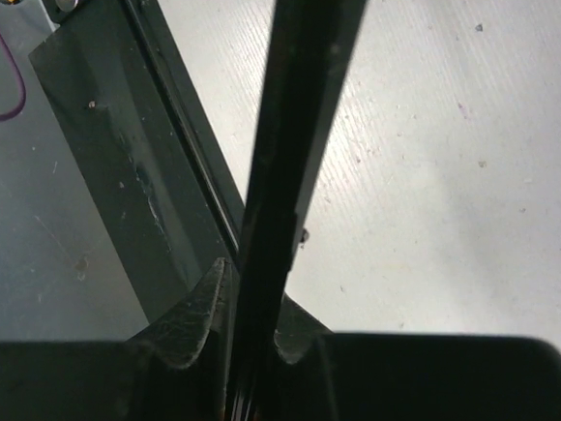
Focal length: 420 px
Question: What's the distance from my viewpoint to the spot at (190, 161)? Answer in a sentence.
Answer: In this image, the depth of the spot at (190, 161) is roughly 0.400 m.

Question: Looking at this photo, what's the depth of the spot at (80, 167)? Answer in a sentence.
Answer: Seen from the camera, the spot at (80, 167) lies at a depth of 0.444 m.

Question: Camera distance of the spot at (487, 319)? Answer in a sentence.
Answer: From the viewpoint of this photo, the spot at (487, 319) is 0.341 m away.

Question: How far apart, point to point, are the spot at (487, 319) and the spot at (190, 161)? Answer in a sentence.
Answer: distance from the spot at (487, 319) to the spot at (190, 161) is roughly 0.289 m

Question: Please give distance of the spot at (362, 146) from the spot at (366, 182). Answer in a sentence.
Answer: The segment joining the spot at (362, 146) and the spot at (366, 182) has a length of 0.029 m.

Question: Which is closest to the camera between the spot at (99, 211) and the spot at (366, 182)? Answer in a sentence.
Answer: The nearer to the camera, of the spot at (99, 211) and the spot at (366, 182), is the spot at (366, 182).

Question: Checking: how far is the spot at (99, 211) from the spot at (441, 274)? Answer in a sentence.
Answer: The 3D distance between the spot at (99, 211) and the spot at (441, 274) comes to 0.348 m.

